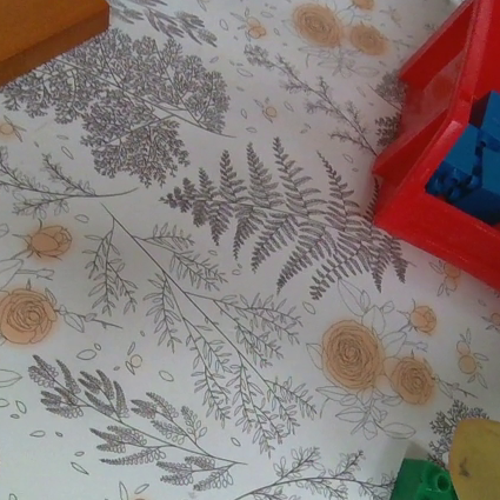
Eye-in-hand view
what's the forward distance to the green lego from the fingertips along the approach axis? About 87mm
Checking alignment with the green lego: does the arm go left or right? Right
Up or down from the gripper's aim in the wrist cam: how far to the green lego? Down by 124mm
